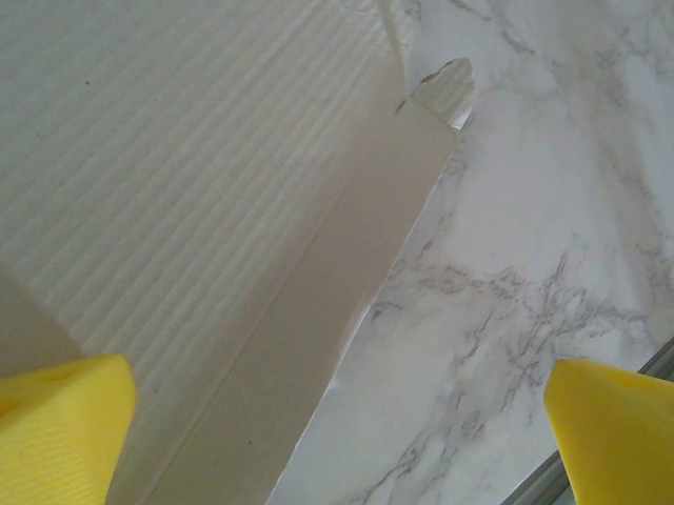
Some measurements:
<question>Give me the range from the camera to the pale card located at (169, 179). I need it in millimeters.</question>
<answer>105 millimeters.</answer>
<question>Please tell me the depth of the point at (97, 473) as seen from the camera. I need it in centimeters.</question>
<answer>8.3 centimeters.</answer>
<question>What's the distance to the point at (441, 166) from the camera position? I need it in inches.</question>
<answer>6.6 inches.</answer>
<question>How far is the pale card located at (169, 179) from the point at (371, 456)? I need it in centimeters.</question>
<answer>10.9 centimeters.</answer>
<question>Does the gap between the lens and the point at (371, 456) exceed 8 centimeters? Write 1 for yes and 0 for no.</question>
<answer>1</answer>
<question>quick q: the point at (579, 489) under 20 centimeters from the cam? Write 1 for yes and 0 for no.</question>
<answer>1</answer>
